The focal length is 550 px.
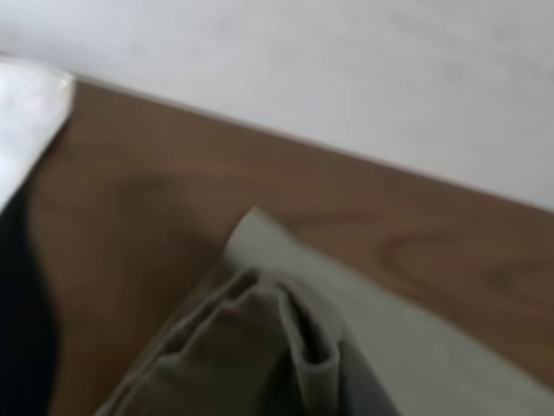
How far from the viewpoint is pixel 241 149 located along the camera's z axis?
0.46 metres

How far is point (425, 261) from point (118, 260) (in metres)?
0.24

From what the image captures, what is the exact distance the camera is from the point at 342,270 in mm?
417

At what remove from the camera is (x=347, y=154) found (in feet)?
1.64

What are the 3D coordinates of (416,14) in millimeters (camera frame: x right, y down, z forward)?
(103, -143, 389)

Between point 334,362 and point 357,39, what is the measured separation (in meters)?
0.36

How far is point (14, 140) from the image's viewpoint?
368mm

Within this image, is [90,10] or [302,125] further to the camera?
[302,125]

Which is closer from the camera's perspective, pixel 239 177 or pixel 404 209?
pixel 239 177

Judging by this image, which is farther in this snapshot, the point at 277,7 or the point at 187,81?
the point at 187,81

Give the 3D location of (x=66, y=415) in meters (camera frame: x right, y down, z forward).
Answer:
(-0.109, 0.108, 0.300)

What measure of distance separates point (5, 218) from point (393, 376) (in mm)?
262

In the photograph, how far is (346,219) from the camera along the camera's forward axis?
452 millimetres

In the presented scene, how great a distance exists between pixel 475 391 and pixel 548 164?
24.8 centimetres

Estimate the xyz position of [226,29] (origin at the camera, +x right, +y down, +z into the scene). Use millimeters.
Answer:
(-37, -134, 408)

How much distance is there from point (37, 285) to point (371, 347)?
0.21 m

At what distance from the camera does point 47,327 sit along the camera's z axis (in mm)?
317

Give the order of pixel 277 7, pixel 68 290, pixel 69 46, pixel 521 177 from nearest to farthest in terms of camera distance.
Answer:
pixel 68 290 → pixel 277 7 → pixel 69 46 → pixel 521 177

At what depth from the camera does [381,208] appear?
0.47 metres

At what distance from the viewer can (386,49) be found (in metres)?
0.41

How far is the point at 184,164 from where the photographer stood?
1.404 ft

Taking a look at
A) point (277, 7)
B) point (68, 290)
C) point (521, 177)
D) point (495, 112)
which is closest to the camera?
point (68, 290)

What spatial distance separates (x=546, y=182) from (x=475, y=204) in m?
0.08
